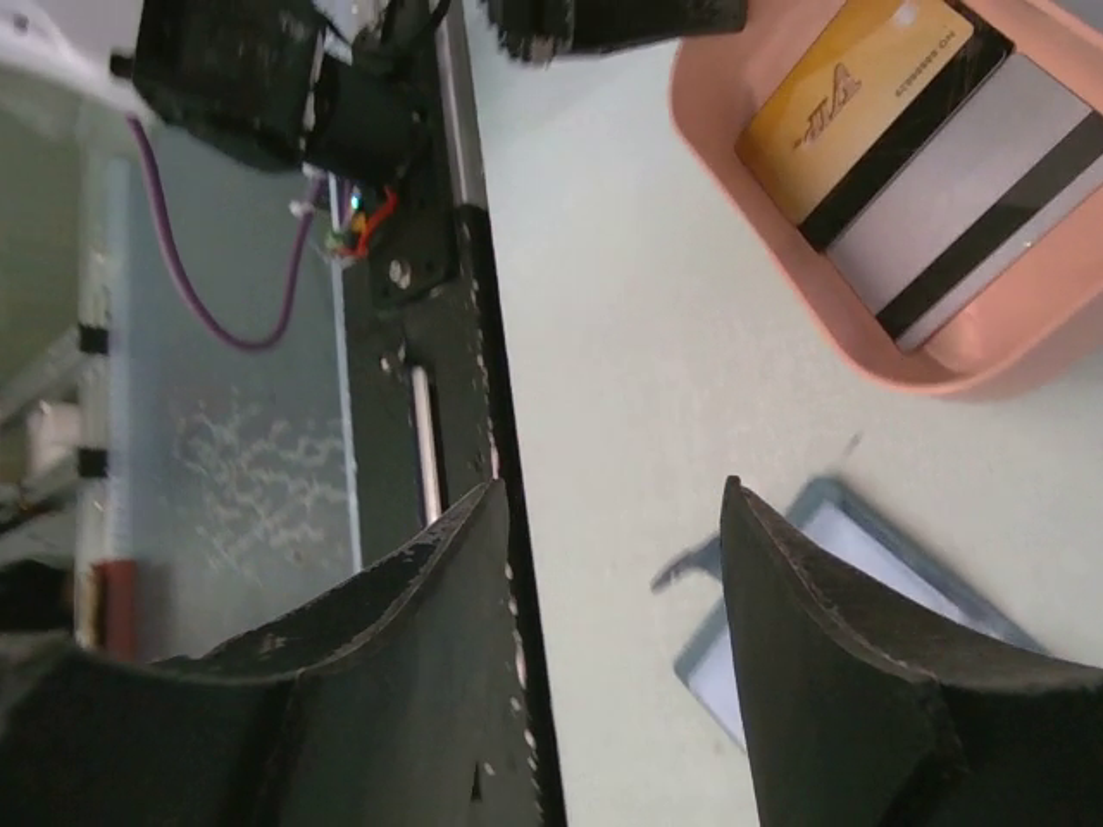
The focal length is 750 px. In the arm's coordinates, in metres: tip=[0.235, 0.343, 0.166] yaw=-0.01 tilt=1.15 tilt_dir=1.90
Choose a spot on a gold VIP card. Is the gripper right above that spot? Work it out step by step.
Gold VIP card: at (890, 69)
Where the gripper would land: (860, 509)
Offset right in the image ≈ 0.024 m
Offset up in the image ≈ 0.154 m
Image right, in the arm's axes = (cos(yaw), sin(yaw)) = (cos(-0.01), sin(-0.01)) = (1.000, -0.010)
Image up, in the arm's axes = (-sin(yaw), cos(yaw)) = (0.010, 1.000)
Move = offset right * image right + offset up * image up = 0.024 * (1.000, -0.010) + 0.154 * (0.010, 1.000) = (0.026, 0.154) m
Goal = tip + move = (0.235, 0.343) + (0.026, 0.154) = (0.261, 0.497) m
Distance to move = sqrt(0.026^2 + 0.154^2) = 0.156 m
Lined up (within 0.02 m)? 0.156 >= 0.02, so no
